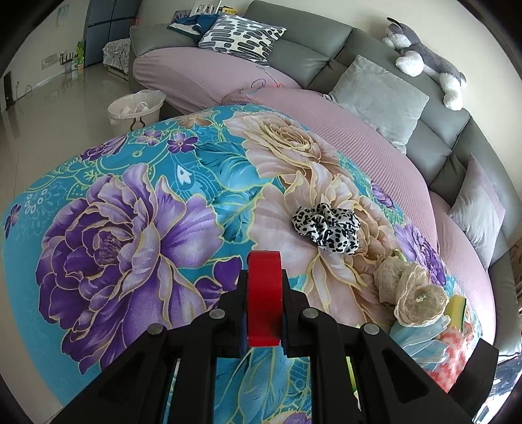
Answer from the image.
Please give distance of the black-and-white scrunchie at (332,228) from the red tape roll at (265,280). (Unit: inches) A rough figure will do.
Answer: about 6 in
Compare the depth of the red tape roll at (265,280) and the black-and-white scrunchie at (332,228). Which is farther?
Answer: the black-and-white scrunchie
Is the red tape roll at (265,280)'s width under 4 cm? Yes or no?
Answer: yes
